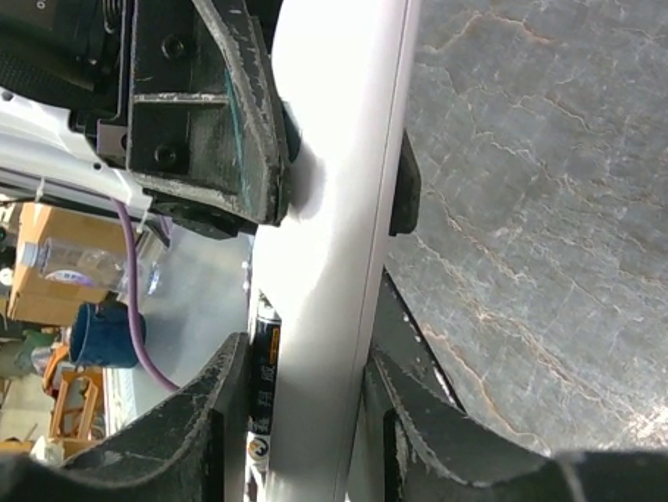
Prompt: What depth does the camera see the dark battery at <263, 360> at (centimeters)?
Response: around 13.1 cm

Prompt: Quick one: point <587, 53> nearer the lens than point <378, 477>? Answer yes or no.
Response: no

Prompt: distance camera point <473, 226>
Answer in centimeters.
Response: around 36.9 cm

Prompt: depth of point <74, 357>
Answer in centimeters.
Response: around 79.5 cm

